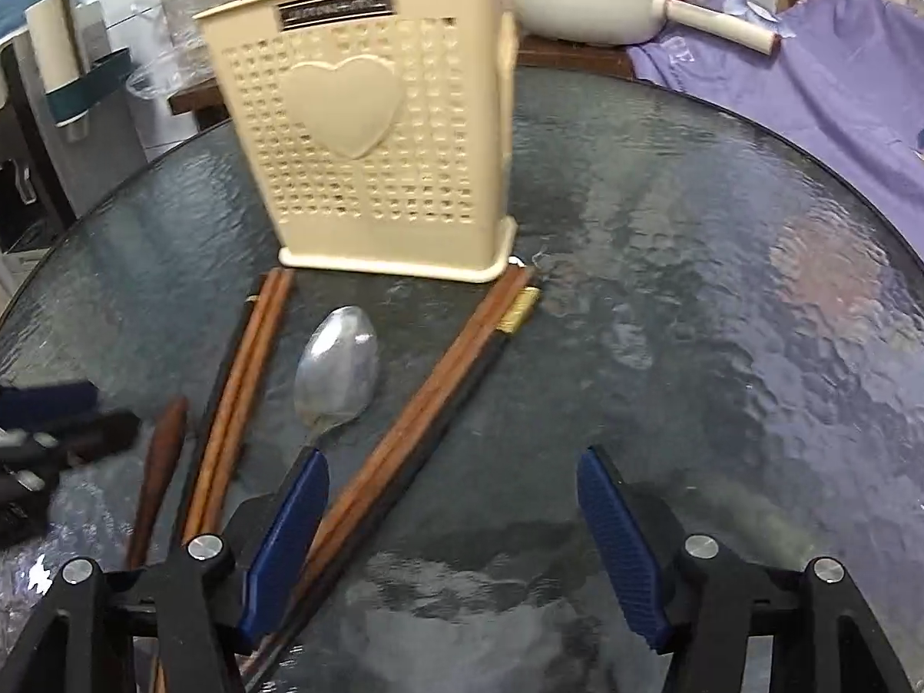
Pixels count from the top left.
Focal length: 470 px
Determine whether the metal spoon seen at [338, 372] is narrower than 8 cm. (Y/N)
Y

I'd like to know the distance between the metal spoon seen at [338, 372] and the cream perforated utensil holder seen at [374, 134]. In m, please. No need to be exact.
0.10

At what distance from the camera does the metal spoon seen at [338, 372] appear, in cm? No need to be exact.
19

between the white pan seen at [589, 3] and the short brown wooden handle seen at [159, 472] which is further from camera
white pan

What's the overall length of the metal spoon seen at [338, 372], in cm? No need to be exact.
5

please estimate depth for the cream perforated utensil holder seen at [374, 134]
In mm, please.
193

